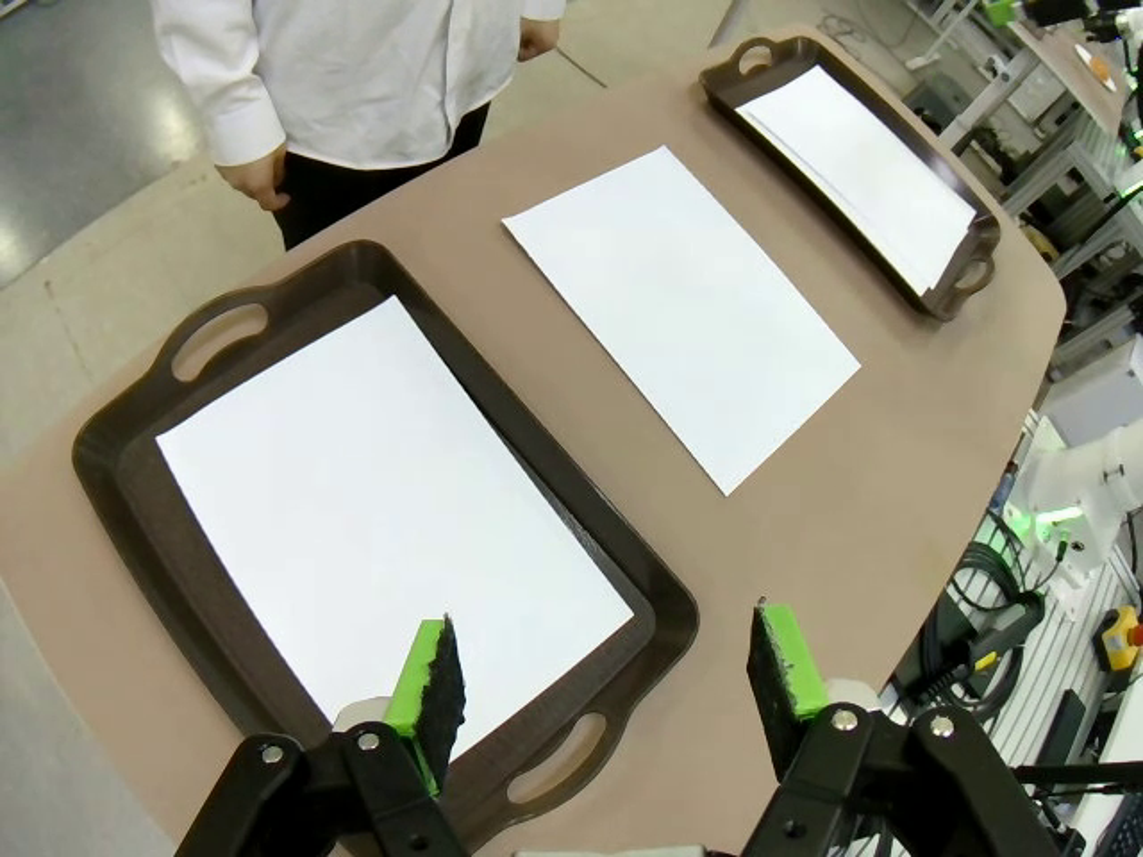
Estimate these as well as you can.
Q1. If I'm looking through this camera, how far away is the white paper near (717, 338)?
A: 29.0 centimeters
B: 54.5 centimeters
A1. B: 54.5 centimeters

Q2. What is the real-world size of the white paper near (717, 338) at its longest?
A: 48.0 centimeters
B: 29.2 centimeters
A2. B: 29.2 centimeters

Q3. Estimate how far from the lens the white sheet near (915, 218) is.
A: 23.0 centimeters
B: 39.6 centimeters
C: 68.1 centimeters
D: 13.4 centimeters
A3. C: 68.1 centimeters

Q4. At what distance from the camera does the handle cutout near (243, 322) appear?
A: 43.9 centimeters
B: 82.5 centimeters
C: 155.1 centimeters
A4. A: 43.9 centimeters

Q5. Quick check: how far is the handle cutout near (243, 322) from the white paper near (717, 338)?
A: 71.7 centimeters
B: 38.7 centimeters
A5. B: 38.7 centimeters

